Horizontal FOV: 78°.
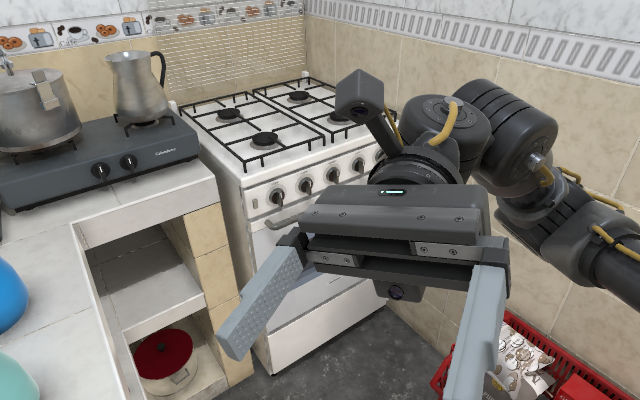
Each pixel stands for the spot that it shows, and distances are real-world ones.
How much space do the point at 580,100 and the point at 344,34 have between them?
2.712ft

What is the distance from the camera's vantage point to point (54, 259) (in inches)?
31.05

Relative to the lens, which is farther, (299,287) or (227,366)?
(227,366)

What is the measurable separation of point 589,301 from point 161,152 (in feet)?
3.824

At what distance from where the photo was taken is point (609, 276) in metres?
0.408

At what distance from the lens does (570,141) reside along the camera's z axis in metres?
0.906

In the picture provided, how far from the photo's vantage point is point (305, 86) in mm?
1585

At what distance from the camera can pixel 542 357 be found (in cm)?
107.7

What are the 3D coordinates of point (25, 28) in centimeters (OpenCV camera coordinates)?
(-82.0, -47.7, 109.9)

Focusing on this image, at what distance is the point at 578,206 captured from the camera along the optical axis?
1.585 ft

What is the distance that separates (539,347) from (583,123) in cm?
66.3

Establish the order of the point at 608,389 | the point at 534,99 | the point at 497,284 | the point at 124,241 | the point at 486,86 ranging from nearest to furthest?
the point at 497,284
the point at 486,86
the point at 534,99
the point at 608,389
the point at 124,241

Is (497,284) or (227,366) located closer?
(497,284)

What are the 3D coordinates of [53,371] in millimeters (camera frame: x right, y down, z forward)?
(-393, 253, 582)

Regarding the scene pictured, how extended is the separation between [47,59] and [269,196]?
78.2cm

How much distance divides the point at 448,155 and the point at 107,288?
126.2 cm

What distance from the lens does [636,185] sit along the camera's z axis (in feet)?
2.716

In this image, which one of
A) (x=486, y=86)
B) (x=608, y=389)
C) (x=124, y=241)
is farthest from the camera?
(x=124, y=241)

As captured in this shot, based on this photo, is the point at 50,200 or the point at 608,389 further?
the point at 608,389

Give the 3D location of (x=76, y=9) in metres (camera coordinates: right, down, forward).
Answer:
(-0.707, -0.553, 1.146)

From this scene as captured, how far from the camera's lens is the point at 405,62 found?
122.9 centimetres

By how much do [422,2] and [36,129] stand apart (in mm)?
1030

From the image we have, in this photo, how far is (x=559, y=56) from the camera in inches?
34.02
